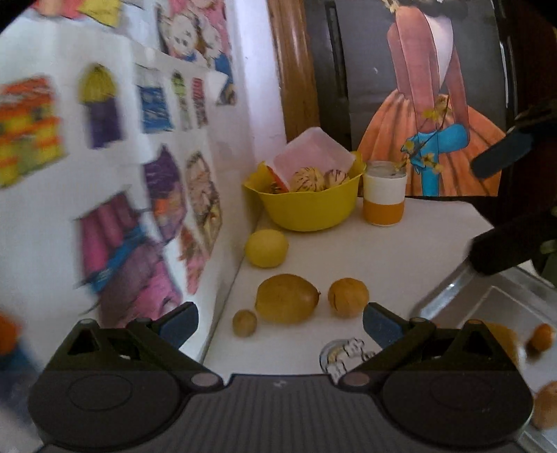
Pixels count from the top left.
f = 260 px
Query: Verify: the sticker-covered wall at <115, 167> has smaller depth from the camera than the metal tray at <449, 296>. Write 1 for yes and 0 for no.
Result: 1
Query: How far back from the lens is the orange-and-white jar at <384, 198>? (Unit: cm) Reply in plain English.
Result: In camera coordinates, the orange-and-white jar at <384, 198> has a depth of 41.1 centimeters.
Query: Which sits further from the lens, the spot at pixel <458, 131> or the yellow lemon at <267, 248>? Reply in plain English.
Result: Of the yellow lemon at <267, 248> and the spot at pixel <458, 131>, the more distant from the viewpoint is the spot at pixel <458, 131>.
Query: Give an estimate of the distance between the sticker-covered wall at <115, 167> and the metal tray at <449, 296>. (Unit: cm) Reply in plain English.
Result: The metal tray at <449, 296> lies at a distance from the sticker-covered wall at <115, 167> of about 35.0 centimeters.
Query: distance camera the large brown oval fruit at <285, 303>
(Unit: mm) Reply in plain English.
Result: The large brown oval fruit at <285, 303> lies at roughly 255 millimeters from the camera.
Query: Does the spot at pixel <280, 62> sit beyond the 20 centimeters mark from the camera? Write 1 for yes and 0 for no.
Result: 1
